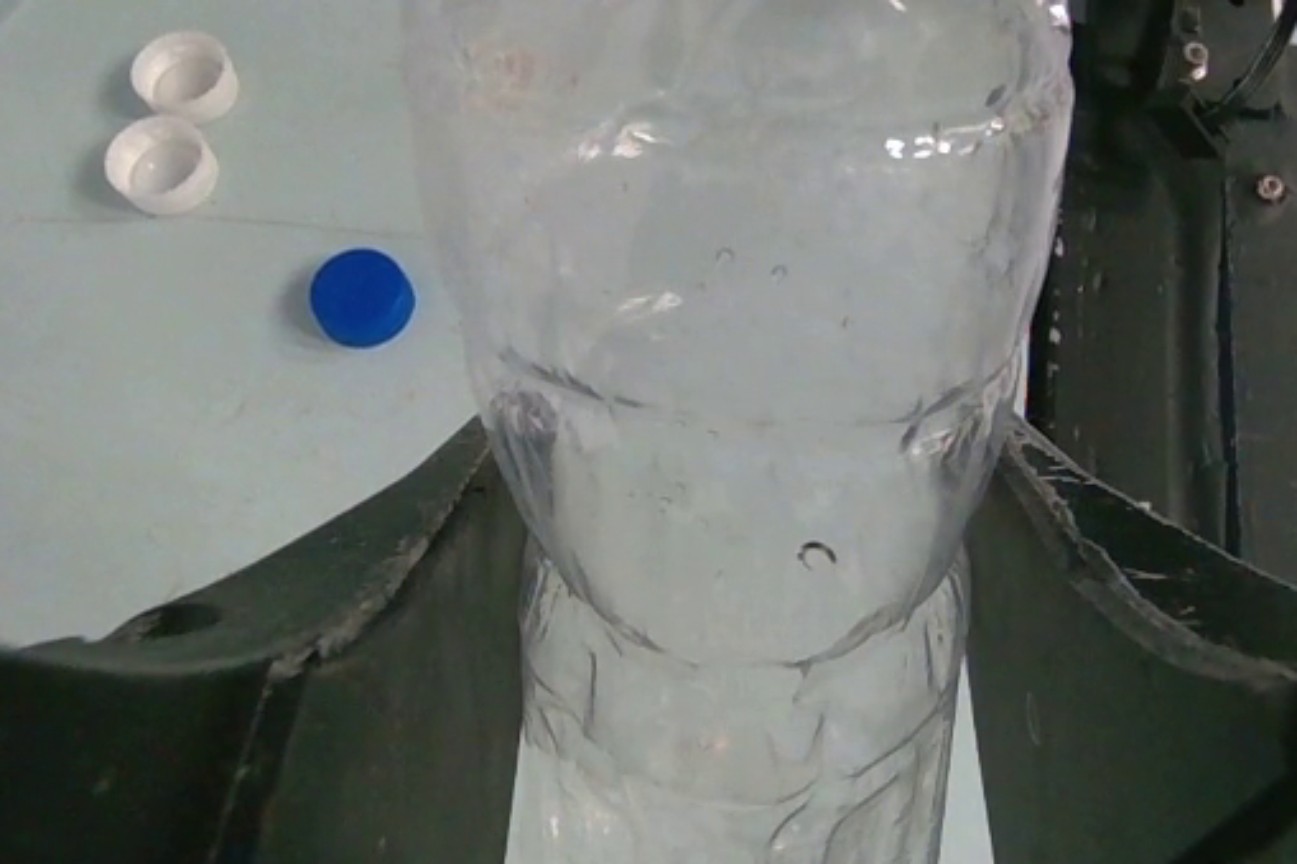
Which way, left or right, should the white cap at 159,161 be dragged across the image to reach the blue cap at 360,286?
Answer: Right
Please say whether the bottle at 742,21 appears left or right of the blue cap at 360,286 in the photo.
Answer: Right
With respect to the camera, is the blue cap at 360,286 moved farther or closer when it's brought to the bottle?
Answer: Closer
Is the bottle a place that the white cap at 159,161 reaches by moving closer to the camera or farther from the camera?
Answer: Closer
Is the width of the blue cap at 360,286 under 2in?
Answer: Yes
Does the white cap at 159,161 have a width below 2in?
Answer: Yes
